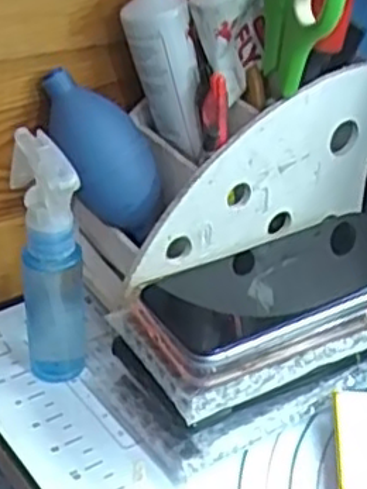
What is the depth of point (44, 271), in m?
0.399
